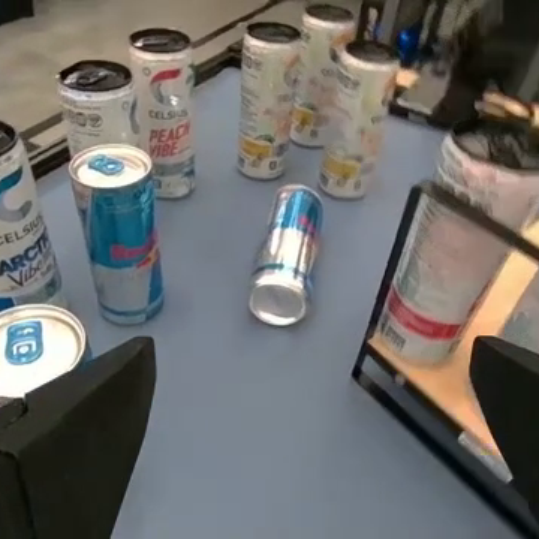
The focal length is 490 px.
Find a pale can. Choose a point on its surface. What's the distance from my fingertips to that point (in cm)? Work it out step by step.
Where the fingertips would meet: at (314, 359), depth ≈ 11.0 cm
Pale can: at (160, 45), depth ≈ 41.6 cm
Ahead = object depth − fingertip depth = 41.6 − 11.0 = 30.6 cm
Right of the fingertips ≈ -10.4 cm
Down from the fingertips ≈ -21.6 cm
Distance = √(ahead² + right² + down²) = √(30.6² + (-10.4)² + (-21.6)²) = 38.9 cm
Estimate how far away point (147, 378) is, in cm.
9.9
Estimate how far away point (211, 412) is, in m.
0.340
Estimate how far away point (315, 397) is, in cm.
35.8
